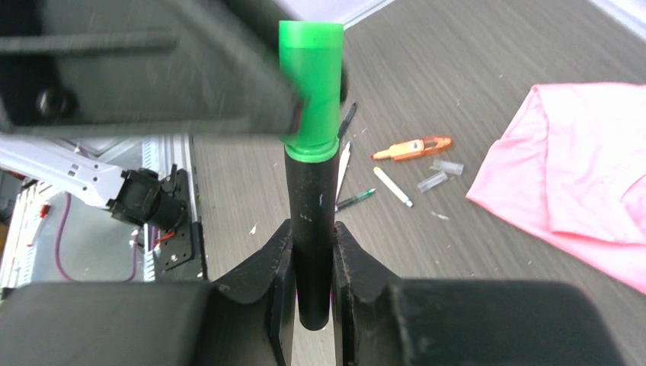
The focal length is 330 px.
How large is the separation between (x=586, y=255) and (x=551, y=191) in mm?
75

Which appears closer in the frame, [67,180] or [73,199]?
[67,180]

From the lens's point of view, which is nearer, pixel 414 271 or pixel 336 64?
pixel 336 64

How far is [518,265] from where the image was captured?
37.9 cm

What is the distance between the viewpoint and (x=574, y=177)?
0.376 metres

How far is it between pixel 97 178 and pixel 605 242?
0.633 m

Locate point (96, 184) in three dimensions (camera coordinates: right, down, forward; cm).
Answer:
(-31.5, -0.3, 46.2)

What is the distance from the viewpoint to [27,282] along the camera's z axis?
2.430 ft

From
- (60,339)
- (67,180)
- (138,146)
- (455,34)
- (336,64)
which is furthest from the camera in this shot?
(138,146)

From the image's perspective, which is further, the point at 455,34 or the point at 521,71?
the point at 455,34

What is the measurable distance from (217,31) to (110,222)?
76.9 centimetres

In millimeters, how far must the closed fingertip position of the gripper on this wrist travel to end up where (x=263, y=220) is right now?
413

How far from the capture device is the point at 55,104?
0.090 meters

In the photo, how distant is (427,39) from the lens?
1.852 feet

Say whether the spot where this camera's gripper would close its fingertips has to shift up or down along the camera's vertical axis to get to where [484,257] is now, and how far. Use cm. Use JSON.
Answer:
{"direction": "down", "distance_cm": 6.7}

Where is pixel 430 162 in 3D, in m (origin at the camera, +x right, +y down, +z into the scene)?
(0.159, -0.036, 0.473)

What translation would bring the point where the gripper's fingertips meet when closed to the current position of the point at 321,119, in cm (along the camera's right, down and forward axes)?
(0.4, -3.6, -6.1)

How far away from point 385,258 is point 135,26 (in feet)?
1.347

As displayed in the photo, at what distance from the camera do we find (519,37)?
495mm

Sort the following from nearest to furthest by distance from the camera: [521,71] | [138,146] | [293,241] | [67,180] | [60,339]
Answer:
[60,339], [293,241], [67,180], [521,71], [138,146]

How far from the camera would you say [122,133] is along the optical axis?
0.085 metres

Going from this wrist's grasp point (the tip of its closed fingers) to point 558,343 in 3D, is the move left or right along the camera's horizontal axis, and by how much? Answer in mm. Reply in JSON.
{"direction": "right", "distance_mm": 25}

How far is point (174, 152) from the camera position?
71.4cm

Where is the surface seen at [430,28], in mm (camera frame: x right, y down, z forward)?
(195, -276, 571)

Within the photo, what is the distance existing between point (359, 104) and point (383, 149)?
0.337ft

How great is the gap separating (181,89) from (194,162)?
64.0 cm

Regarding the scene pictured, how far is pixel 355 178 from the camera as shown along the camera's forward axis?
512 millimetres
